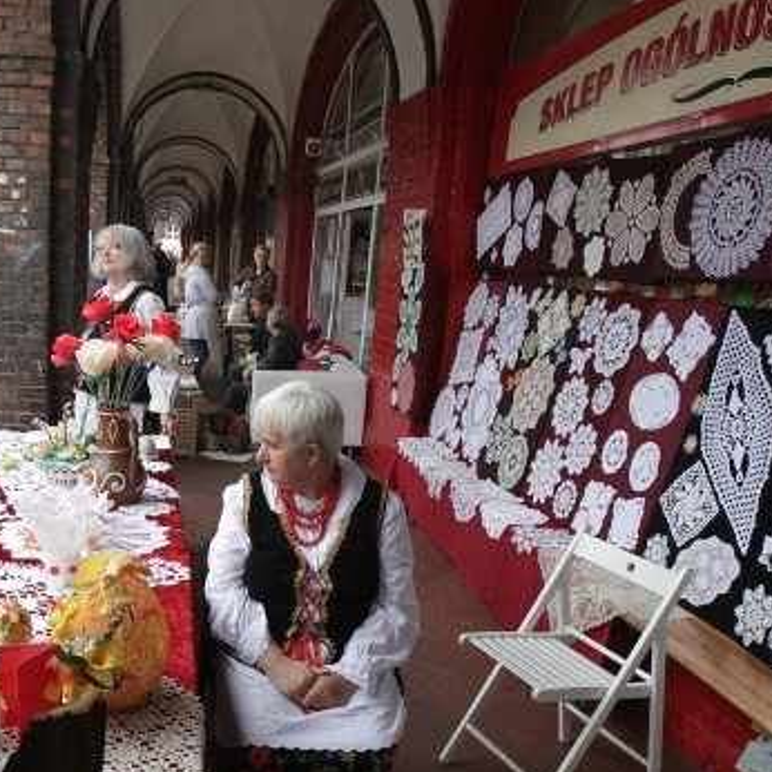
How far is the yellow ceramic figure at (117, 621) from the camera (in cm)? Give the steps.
Edge pixels: (111, 550), (112, 711)
True span ~ 34.4 cm
Apparent span = sqrt((112 - 111)**2 + (711 - 550)**2) = 161 px
Focal length ~ 830 px
Depth = focal length * true span / apparent span = 830 * 34.4 / 161 = 177.3 cm
